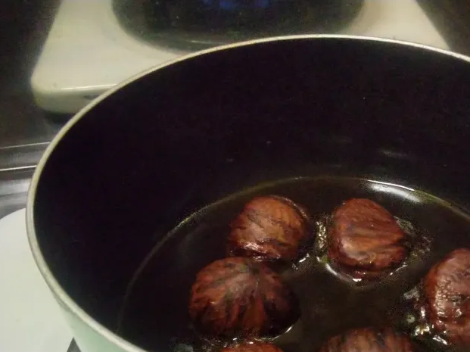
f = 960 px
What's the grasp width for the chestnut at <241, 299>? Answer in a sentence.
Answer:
My estimate is 2.7 cm.
